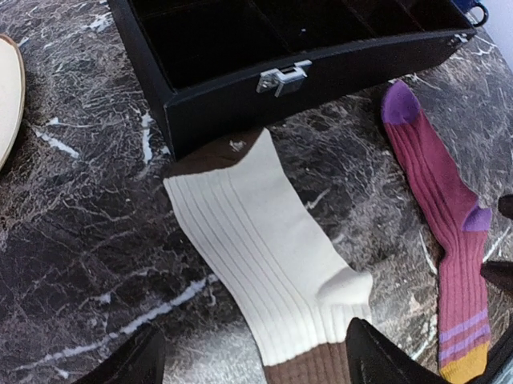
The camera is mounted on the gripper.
In a horizontally flipped copy of this photo, which side of the pink sock at (458, 223) would the cream sock at (298, 295) be on: right or left?

right

Ignoring the half of the frame that the pink sock at (458, 223) is in, which half remains to look at, left or right?

left

